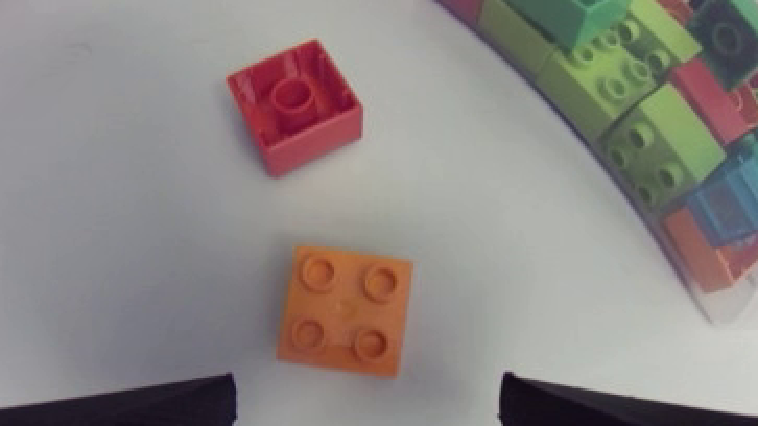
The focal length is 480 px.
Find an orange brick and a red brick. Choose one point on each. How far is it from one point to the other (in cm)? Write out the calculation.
Orange brick: pixel (345, 305), depth ≈ 12.1 cm
Red brick: pixel (293, 105), depth ≈ 14.4 cm
Offset across the image ≈ 6.4 cm
Depth offset = 14.4 - 12.1 = 2.3 cm
Distance = √(offset across the image² + depth offset²) = √(6.4² + 2.3²) = 6.8 cm
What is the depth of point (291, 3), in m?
0.169
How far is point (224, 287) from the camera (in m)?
0.141
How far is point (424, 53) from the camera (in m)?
0.165
